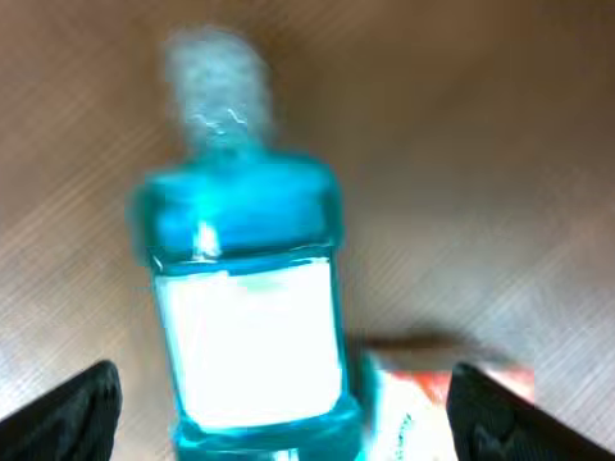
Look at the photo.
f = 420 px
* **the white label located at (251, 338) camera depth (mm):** 147
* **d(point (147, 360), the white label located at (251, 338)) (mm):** 63
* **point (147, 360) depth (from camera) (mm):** 179
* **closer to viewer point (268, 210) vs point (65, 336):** point (268, 210)
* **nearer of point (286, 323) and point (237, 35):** point (286, 323)
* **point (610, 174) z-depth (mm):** 229
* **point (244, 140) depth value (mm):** 181
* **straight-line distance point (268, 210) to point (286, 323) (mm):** 41
